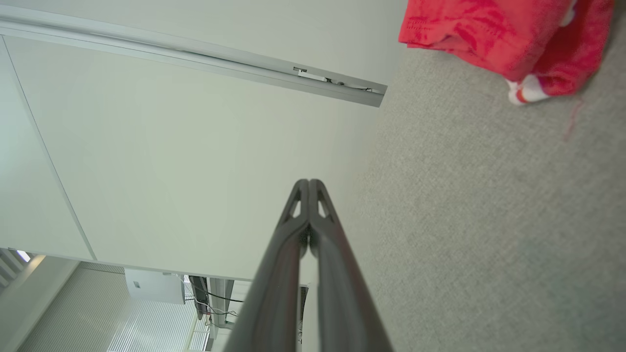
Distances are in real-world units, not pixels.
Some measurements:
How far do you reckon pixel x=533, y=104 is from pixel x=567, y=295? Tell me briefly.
Going straight from pixel x=533, y=104 to pixel x=567, y=295 covers 3.9 in.
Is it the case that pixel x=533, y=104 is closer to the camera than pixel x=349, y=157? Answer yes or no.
Yes.
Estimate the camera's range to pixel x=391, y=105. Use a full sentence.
In this image, the depth of pixel x=391, y=105 is roughly 12.8 in.
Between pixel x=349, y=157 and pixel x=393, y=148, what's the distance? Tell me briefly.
As the crow flies, pixel x=349, y=157 to pixel x=393, y=148 is 19.5 in.
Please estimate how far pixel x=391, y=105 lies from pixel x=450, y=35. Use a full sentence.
A straight line from pixel x=391, y=105 to pixel x=450, y=35 would be 6.8 in long.
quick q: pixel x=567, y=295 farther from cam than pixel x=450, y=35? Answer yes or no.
No.
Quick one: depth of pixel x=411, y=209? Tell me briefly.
Pixel x=411, y=209 is at a depth of 8.9 in.
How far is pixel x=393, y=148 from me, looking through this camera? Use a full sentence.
From the viewpoint of this photo, pixel x=393, y=148 is 11.2 in away.
